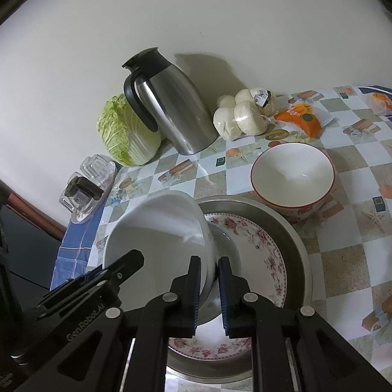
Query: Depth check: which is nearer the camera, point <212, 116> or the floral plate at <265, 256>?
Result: the floral plate at <265, 256>
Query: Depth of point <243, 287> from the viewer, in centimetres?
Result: 8.4 cm
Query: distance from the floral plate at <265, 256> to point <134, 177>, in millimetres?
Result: 440 mm
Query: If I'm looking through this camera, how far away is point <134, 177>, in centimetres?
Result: 52.4 cm
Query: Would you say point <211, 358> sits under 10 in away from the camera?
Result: yes
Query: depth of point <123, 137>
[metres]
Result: 0.429 m
